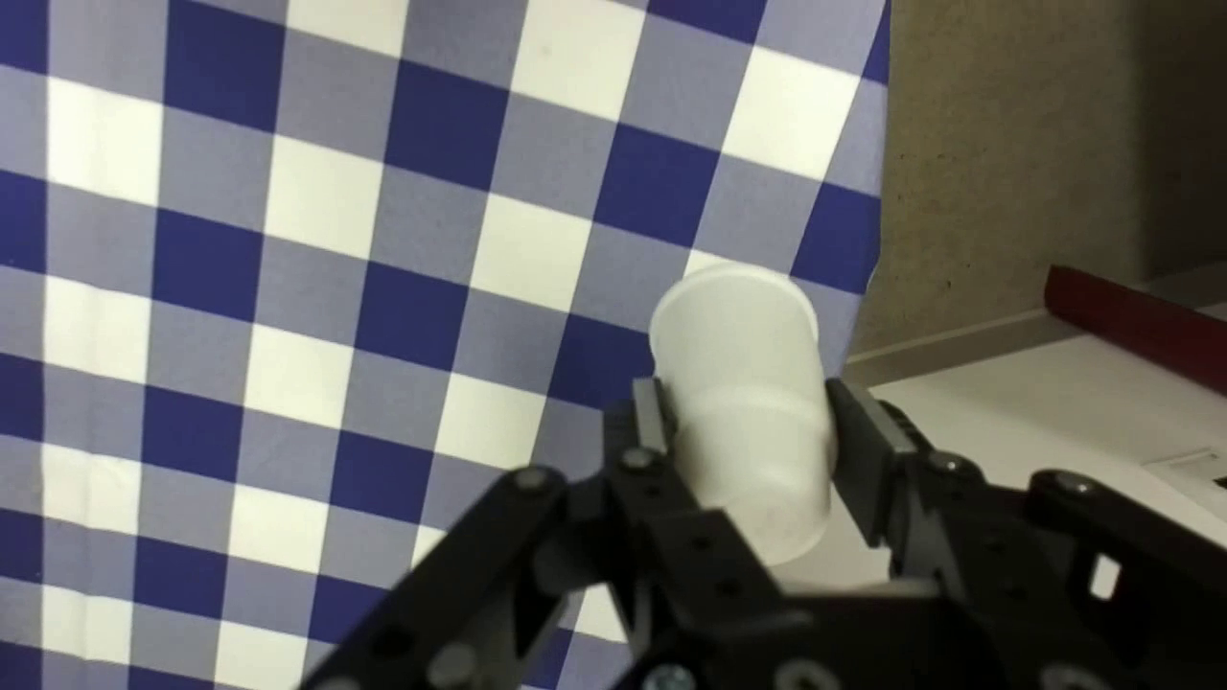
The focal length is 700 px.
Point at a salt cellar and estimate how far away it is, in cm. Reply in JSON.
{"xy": [748, 369], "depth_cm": 14.6}
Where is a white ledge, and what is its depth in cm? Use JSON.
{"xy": [1016, 412], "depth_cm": 87.5}
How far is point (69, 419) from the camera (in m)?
0.317
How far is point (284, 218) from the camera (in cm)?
28.8
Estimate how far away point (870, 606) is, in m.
0.094
